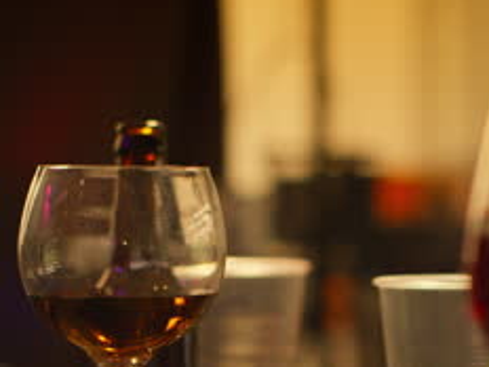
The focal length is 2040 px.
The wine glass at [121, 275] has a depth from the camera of 983 millimeters.
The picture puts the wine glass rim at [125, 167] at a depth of 975 millimeters.
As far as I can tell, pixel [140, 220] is 977 millimeters from the camera.
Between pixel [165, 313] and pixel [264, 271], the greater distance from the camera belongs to pixel [264, 271].
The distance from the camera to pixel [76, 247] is 983 millimeters.
